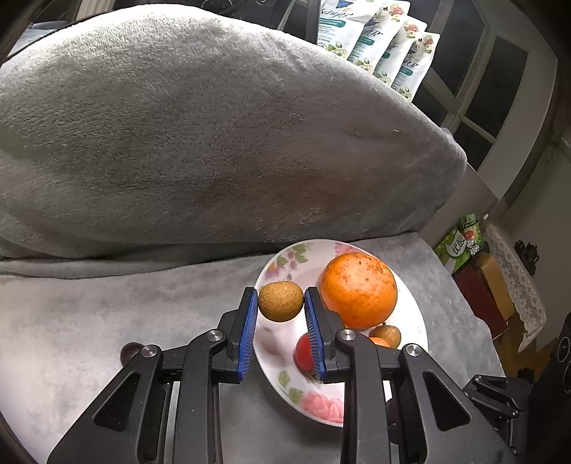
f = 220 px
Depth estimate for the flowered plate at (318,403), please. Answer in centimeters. 11.5 cm
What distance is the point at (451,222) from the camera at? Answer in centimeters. 53.8 cm
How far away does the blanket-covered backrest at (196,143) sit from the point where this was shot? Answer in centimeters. 10.5 cm
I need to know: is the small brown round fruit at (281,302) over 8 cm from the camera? yes
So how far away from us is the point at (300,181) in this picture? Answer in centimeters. 16.4 cm
